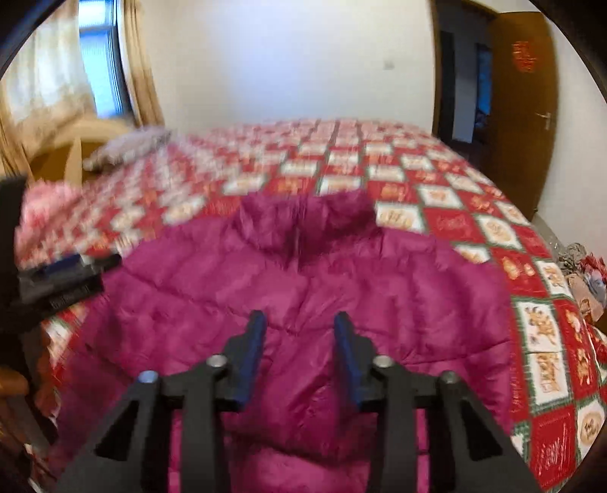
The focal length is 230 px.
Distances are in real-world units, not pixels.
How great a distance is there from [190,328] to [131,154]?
137.8 centimetres

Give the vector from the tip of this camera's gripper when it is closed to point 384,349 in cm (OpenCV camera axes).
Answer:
(6.0, 2.8, 2.0)

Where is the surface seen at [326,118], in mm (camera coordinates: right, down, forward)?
(243, -1220, 1752)

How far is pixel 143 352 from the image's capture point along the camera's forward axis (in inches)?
5.95

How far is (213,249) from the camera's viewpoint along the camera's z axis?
27.8 centimetres

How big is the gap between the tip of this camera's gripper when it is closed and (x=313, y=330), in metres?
0.041

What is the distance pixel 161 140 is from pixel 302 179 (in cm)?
136.1

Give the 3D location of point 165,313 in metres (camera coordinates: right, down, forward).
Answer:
(-0.116, 0.047, 0.177)

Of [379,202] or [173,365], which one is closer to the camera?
[173,365]

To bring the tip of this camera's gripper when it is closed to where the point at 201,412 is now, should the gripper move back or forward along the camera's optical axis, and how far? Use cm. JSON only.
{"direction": "back", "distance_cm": 7.7}

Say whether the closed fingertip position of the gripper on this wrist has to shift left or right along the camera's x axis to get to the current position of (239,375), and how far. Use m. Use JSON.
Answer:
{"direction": "left", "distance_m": 0.021}

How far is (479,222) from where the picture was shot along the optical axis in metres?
0.309

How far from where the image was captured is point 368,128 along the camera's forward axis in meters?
0.850

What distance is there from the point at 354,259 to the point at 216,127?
2212mm

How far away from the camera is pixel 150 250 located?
24.6cm

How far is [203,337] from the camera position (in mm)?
161

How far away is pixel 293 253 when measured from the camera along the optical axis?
0.262 m

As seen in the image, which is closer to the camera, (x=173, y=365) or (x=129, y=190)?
(x=173, y=365)

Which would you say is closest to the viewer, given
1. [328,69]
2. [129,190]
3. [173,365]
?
[173,365]

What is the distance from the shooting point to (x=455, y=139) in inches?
105.59

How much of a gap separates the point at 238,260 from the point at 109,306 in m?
0.150

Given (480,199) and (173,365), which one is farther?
(480,199)

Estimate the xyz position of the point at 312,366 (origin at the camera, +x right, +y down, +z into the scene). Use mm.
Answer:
(9, 69, 139)

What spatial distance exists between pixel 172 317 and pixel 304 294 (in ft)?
0.381

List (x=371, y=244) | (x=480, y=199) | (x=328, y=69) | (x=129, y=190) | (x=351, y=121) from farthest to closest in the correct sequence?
(x=328, y=69) → (x=351, y=121) → (x=129, y=190) → (x=480, y=199) → (x=371, y=244)

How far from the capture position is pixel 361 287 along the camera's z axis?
208 millimetres

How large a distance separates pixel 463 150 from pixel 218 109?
329.1 cm
